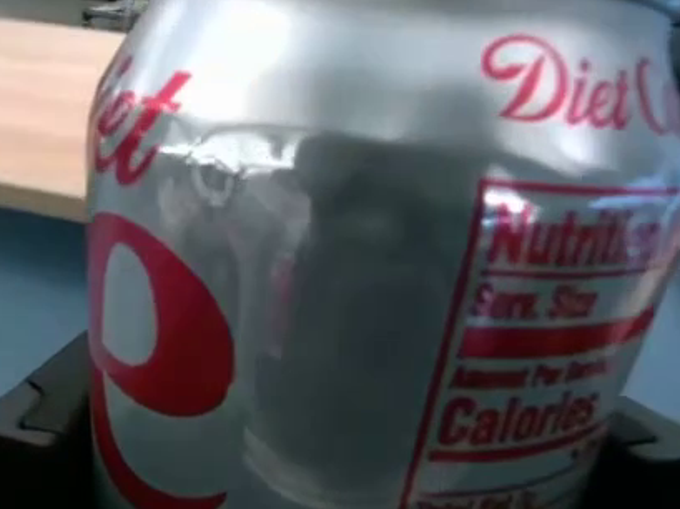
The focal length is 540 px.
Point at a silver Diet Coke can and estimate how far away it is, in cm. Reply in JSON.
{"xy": [389, 273], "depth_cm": 5.0}
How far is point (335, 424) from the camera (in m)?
0.05
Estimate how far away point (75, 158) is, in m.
0.23
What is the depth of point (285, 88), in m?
0.05
